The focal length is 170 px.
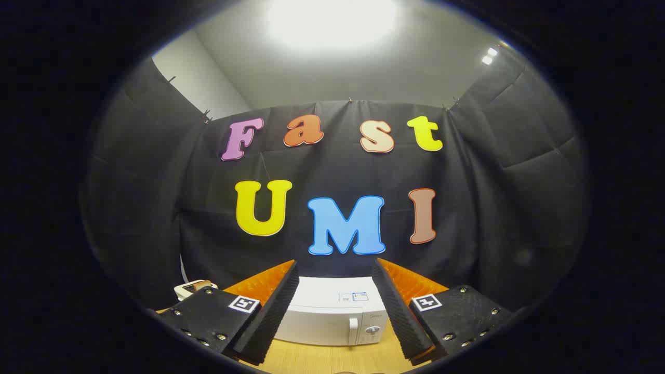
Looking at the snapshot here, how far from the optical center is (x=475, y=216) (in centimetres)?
66.6

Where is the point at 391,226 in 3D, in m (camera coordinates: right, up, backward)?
(0.234, -0.160, -0.695)

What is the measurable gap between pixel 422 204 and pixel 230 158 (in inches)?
40.99

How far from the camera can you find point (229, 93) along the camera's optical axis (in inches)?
57.10

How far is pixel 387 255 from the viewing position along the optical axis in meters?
0.669

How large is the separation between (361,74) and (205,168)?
1.979 meters

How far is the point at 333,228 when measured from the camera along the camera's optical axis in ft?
2.316

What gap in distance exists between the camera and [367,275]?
2.131ft

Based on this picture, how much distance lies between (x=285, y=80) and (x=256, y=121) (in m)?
1.381

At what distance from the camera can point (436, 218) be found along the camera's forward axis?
2.289ft

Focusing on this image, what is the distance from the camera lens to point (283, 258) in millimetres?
683

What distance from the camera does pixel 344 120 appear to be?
0.869m

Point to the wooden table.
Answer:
(332,358)

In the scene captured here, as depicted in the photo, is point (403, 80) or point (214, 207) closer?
point (214, 207)

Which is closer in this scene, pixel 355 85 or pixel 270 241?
pixel 270 241

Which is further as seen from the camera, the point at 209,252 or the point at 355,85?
the point at 355,85

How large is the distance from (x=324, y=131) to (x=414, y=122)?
536 millimetres

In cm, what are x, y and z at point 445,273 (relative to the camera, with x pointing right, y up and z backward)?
(53.5, -45.2, -62.5)

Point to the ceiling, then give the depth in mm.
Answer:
(332, 78), 1637 mm

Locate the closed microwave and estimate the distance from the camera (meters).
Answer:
(332, 317), 0.321 meters
